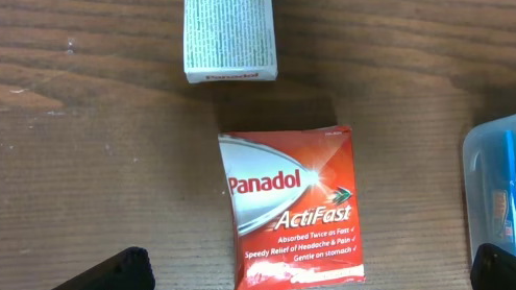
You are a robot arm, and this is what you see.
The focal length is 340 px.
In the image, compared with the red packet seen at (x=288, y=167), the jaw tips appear lower.
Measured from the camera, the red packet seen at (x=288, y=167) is 17.0 cm away.
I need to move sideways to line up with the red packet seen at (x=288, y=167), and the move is 0.7 cm left.
